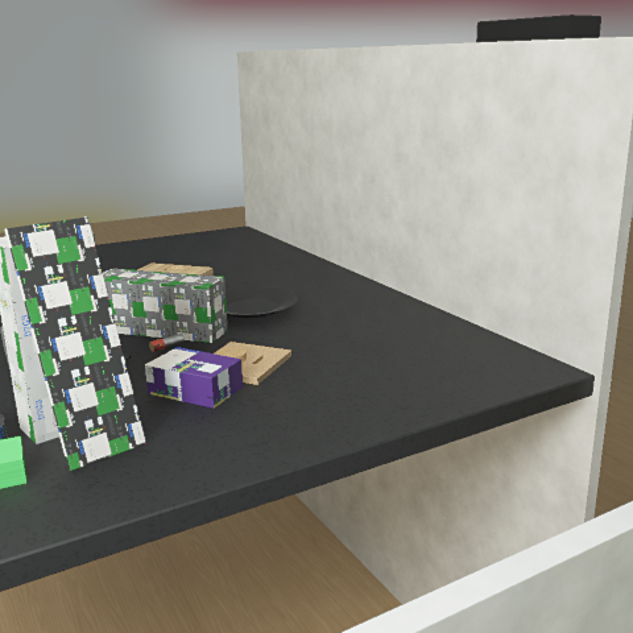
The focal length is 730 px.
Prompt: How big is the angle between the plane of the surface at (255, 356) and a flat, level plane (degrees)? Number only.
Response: 3

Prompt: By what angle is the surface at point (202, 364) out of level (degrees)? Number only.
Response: 0

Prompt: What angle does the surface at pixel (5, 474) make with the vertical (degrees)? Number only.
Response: 0

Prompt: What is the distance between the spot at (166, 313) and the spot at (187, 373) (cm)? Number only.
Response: 23.3

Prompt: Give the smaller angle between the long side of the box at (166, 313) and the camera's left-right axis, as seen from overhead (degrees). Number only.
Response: 18

